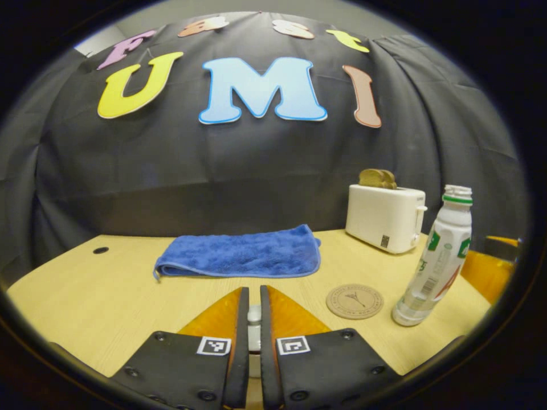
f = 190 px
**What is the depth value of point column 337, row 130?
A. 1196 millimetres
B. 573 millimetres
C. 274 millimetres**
B. 573 millimetres

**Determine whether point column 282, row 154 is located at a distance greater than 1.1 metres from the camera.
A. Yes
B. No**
B. No

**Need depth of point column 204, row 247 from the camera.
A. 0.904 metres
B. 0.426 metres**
B. 0.426 metres

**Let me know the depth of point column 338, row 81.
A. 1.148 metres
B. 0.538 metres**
B. 0.538 metres

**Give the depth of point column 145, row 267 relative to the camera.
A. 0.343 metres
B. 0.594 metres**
A. 0.343 metres

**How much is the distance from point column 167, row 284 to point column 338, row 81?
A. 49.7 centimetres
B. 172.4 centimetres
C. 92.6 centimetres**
C. 92.6 centimetres

